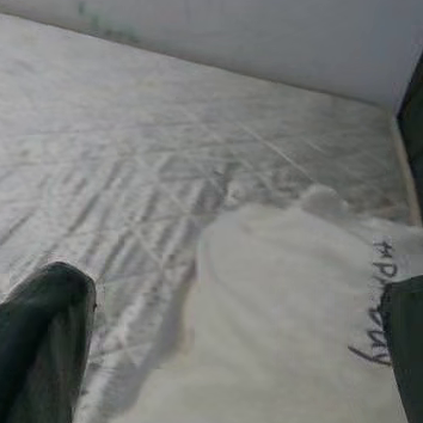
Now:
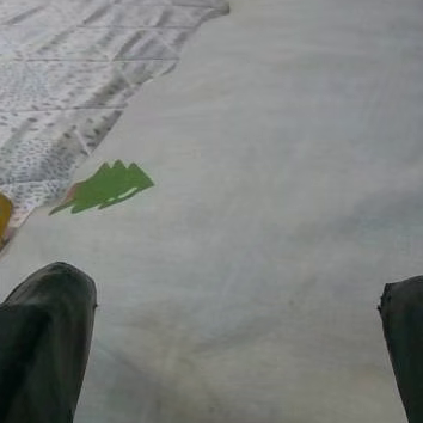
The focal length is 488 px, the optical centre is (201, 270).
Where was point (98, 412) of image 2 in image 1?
out of view
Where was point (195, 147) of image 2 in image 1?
out of view
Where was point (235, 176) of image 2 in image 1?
out of view
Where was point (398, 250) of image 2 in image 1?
out of view
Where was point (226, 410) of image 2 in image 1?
out of view
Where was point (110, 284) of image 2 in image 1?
out of view
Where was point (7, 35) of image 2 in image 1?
out of view
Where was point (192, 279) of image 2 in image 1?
out of view
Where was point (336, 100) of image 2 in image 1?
out of view
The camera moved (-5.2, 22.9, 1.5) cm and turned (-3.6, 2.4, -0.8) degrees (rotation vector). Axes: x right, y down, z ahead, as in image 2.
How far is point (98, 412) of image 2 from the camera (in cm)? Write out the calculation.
In image 1: out of view, so can't triangulate
Depth by eye ~ 16.5 cm
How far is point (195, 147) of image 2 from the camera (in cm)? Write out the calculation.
In image 1: out of view, so can't triangulate
Depth by eye ~ 21.3 cm
